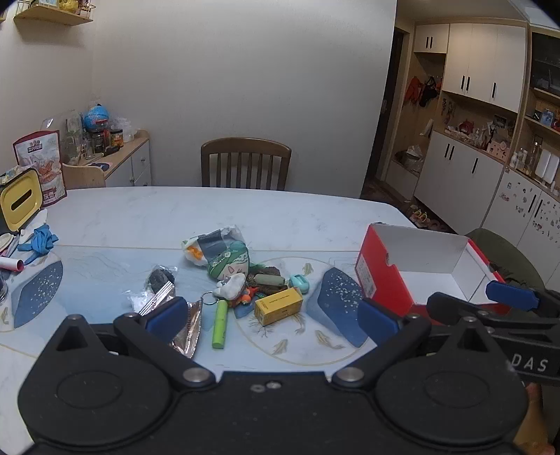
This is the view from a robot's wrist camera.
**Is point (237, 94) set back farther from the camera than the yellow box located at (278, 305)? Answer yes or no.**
yes

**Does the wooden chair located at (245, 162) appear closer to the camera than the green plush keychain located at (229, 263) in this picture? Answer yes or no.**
no

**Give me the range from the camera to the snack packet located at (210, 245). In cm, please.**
The range from the camera to the snack packet located at (210, 245) is 45.3 cm.

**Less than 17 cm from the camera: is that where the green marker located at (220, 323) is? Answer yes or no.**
no

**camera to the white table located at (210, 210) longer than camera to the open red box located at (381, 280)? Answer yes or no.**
yes

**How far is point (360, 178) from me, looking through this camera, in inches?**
Point (360, 178) sits 59.3 in from the camera.

